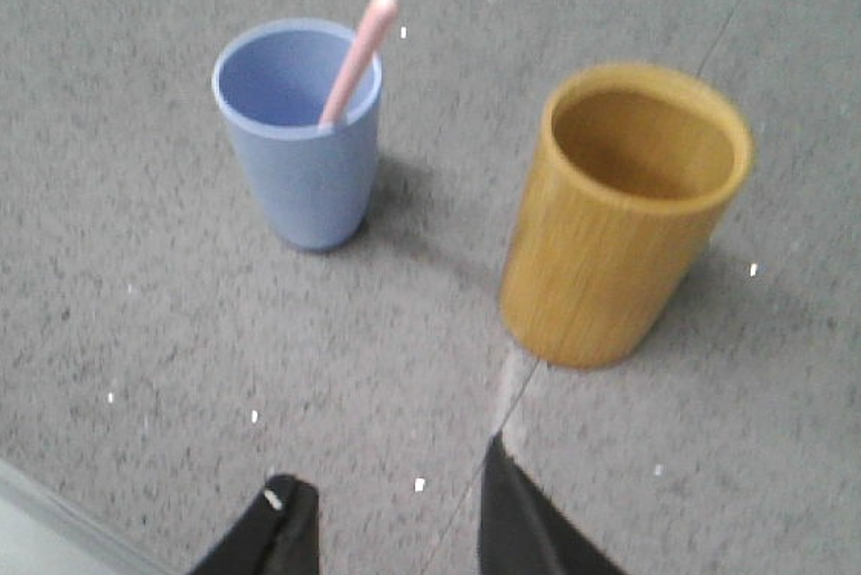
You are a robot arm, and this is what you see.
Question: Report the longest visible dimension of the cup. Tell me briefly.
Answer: It measures roughly 4.5in.

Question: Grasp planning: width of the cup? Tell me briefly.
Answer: 2.8in

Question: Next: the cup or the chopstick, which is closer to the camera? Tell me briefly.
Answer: The chopstick is the nearer one.

